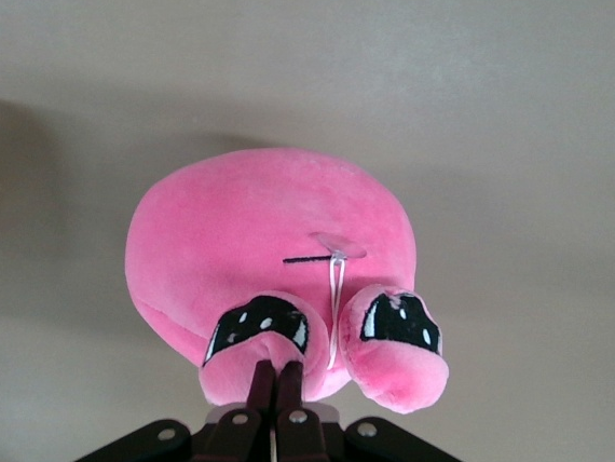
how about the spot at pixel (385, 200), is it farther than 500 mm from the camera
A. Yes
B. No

B. No

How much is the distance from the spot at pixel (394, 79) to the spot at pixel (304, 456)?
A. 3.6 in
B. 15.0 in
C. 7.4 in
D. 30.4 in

B. 15.0 in

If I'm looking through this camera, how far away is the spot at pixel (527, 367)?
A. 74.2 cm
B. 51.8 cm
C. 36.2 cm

B. 51.8 cm

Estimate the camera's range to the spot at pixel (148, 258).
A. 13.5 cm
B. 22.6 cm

B. 22.6 cm

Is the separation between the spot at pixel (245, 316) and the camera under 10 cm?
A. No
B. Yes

A. No

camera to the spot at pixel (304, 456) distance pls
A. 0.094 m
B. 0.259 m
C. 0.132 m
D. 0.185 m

A. 0.094 m

